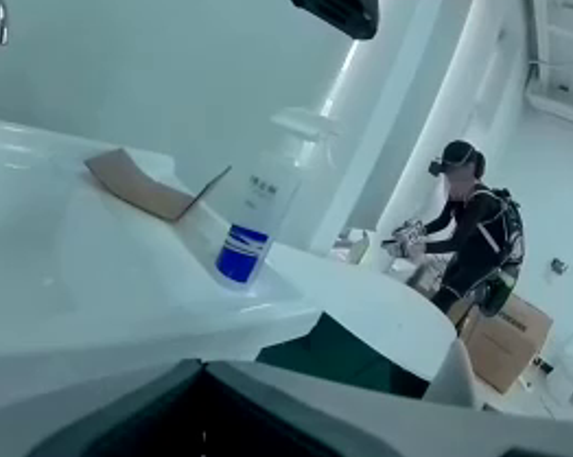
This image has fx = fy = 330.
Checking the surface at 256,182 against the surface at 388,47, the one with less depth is the surface at 256,182.
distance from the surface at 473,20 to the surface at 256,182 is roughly 2.52 m
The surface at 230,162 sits 1.16 m from the camera.
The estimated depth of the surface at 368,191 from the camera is 2.01 m.
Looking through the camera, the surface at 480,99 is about 2.72 m away.
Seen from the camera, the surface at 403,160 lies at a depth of 2.17 m.
